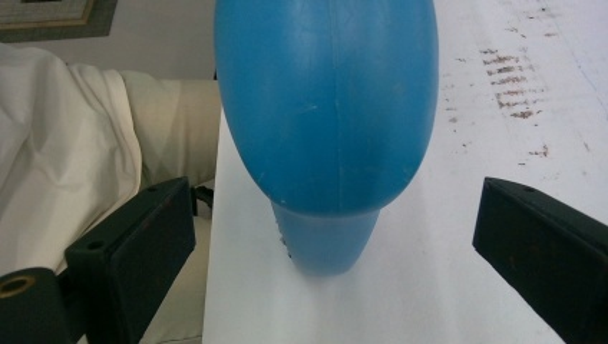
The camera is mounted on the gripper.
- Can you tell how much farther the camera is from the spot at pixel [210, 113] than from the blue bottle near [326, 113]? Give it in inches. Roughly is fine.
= 14
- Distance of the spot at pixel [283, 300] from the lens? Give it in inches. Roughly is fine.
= 7
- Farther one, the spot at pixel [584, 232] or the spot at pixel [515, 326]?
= spot at pixel [515, 326]
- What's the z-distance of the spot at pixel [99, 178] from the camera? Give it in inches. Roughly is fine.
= 12
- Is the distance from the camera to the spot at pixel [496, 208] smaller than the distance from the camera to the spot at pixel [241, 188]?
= yep
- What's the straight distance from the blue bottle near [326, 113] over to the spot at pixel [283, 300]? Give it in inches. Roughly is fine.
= 6
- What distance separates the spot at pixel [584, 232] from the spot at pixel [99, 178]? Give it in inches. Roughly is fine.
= 14
